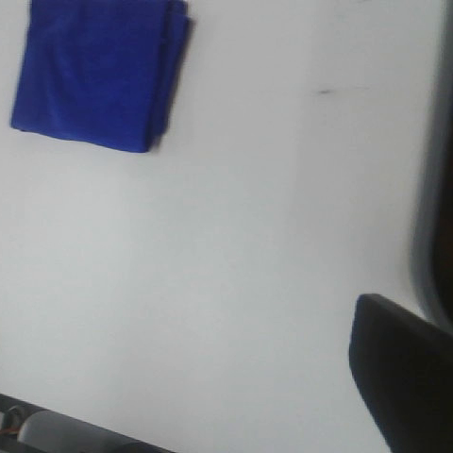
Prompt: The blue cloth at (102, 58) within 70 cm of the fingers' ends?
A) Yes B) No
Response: A

